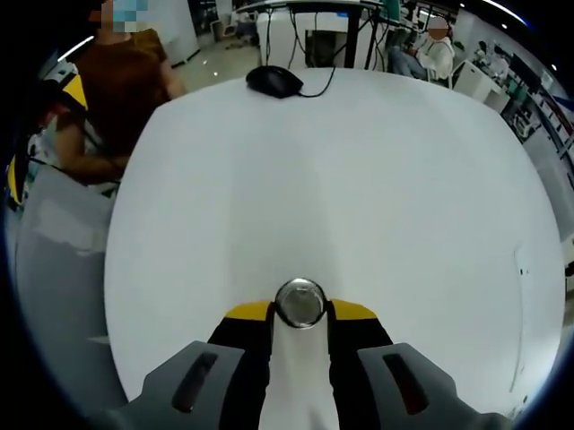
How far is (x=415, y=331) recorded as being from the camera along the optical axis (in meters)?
0.119

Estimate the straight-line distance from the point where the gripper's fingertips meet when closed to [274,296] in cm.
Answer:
2.5

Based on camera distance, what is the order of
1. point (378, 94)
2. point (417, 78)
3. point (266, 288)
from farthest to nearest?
point (417, 78) → point (378, 94) → point (266, 288)

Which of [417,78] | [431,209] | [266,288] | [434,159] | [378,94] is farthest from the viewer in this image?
[417,78]

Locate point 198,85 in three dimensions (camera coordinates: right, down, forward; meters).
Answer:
(-1.299, -1.811, 1.888)

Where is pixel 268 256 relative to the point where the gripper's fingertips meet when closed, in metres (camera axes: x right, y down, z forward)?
(-0.025, -0.030, 0.030)

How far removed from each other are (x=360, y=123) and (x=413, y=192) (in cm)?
11.6

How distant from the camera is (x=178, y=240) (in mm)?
164

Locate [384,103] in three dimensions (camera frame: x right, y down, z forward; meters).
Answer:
(0.149, -0.189, 0.247)

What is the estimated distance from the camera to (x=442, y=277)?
137 mm

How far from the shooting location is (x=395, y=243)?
0.507 ft

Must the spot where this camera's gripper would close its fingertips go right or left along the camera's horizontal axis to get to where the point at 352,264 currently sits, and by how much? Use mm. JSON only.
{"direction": "right", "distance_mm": 44}

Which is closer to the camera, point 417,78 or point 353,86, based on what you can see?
point 353,86

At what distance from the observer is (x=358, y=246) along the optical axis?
0.509 ft

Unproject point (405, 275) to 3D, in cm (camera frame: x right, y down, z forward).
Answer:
(9.8, 5.1, 14.2)

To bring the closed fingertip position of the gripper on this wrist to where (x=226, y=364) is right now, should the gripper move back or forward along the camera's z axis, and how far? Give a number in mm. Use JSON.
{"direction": "back", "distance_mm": 80}

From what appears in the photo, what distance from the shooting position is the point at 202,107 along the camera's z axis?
0.260 m

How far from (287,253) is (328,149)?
125 mm

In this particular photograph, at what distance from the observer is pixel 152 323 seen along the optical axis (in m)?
0.128

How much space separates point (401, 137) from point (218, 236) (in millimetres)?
253

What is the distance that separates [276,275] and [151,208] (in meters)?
0.171

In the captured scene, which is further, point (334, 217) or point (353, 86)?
point (353, 86)

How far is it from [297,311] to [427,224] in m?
0.151

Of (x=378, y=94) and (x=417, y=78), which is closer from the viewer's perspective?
(x=378, y=94)

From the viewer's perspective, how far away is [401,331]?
4.79 inches

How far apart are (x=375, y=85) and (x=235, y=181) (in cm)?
31.8

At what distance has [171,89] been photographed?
470mm
